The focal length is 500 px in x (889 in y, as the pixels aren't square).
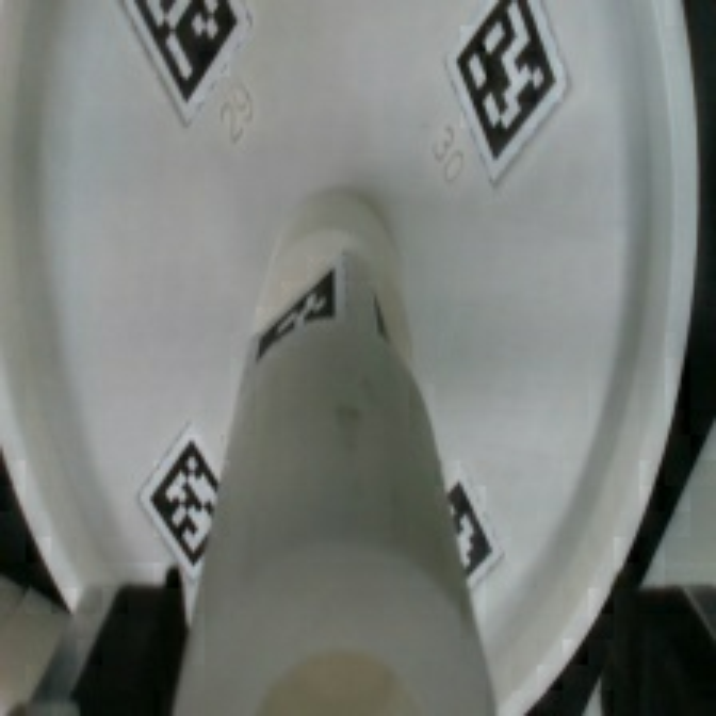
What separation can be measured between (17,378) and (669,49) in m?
0.194

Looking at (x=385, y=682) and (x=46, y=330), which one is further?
(x=46, y=330)

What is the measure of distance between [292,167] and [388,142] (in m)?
0.028

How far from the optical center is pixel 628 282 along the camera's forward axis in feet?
0.507

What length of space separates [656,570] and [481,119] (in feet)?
0.365

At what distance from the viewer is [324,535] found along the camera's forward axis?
6.1 centimetres

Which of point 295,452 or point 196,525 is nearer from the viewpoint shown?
point 295,452

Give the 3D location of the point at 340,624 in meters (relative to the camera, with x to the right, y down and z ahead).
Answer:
(-0.003, 0.019, 0.062)

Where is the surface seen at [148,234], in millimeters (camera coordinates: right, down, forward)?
(-64, -20, 151)

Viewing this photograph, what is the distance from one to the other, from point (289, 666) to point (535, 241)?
4.58 inches

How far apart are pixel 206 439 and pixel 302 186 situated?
0.189 feet

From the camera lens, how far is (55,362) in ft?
0.514

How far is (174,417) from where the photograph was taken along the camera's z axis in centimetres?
16.4

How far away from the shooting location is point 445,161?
0.482 feet

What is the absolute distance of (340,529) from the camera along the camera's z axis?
0.202 feet

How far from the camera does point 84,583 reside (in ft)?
0.541

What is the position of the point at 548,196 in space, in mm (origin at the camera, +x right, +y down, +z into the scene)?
(55, -26, 149)

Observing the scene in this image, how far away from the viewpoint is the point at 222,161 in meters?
0.146

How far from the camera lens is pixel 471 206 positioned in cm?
15.0

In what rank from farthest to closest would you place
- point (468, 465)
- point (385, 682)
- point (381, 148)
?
point (468, 465)
point (381, 148)
point (385, 682)

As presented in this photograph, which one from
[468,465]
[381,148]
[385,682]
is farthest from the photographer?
[468,465]

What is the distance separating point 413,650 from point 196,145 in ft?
0.365
